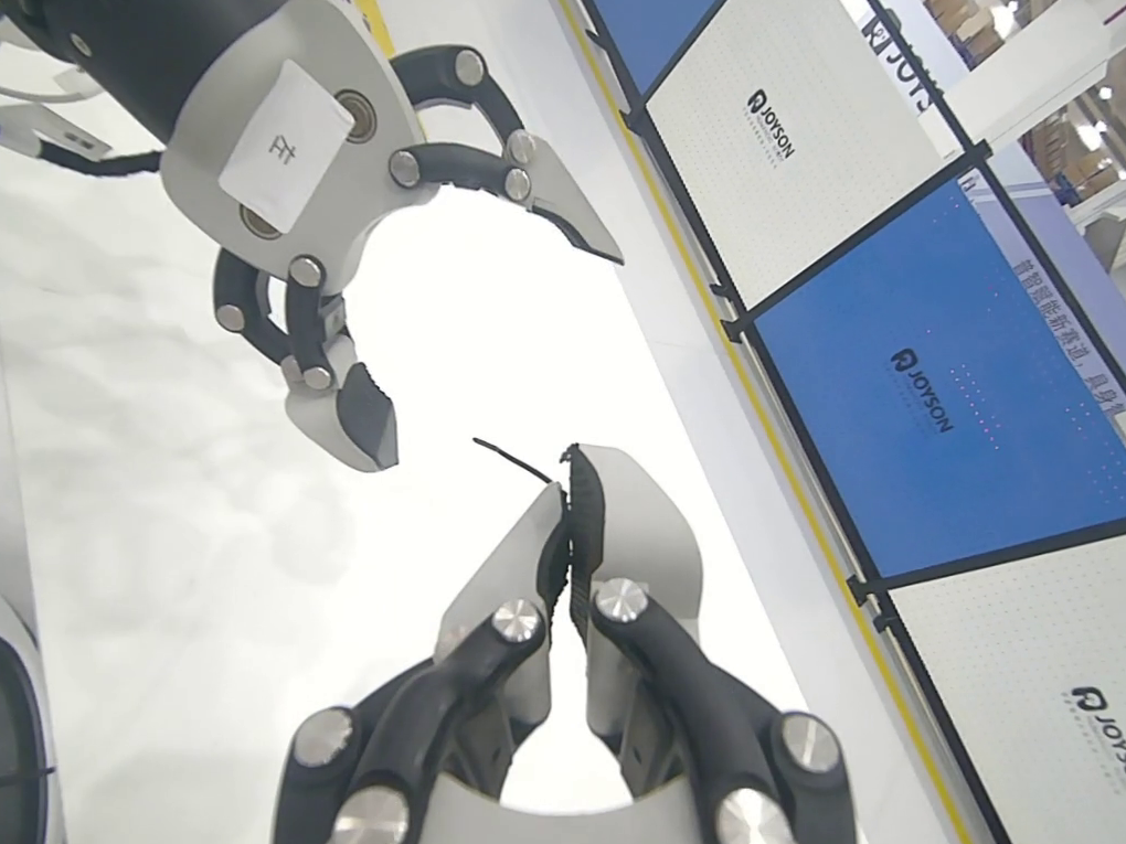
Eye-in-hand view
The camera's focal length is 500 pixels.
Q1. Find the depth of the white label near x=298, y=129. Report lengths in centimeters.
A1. 13.5

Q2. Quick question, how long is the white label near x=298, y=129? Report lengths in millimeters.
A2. 38

